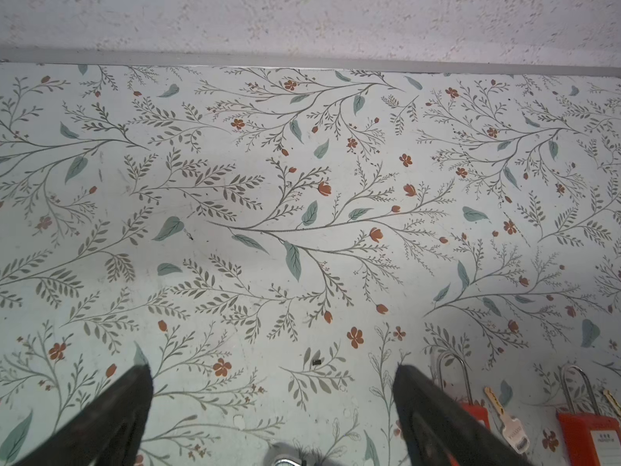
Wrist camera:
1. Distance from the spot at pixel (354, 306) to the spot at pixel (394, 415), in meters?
My estimate is 0.092 m.
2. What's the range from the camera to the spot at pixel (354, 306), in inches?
Roughly 10.7 in from the viewpoint.
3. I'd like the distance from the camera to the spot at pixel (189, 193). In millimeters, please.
About 263 mm.
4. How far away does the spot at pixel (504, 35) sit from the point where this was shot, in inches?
It's about 18.0 in away.
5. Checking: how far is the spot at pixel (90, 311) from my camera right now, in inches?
Approximately 8.2 in.
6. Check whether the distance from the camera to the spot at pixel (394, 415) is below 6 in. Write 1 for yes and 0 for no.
0
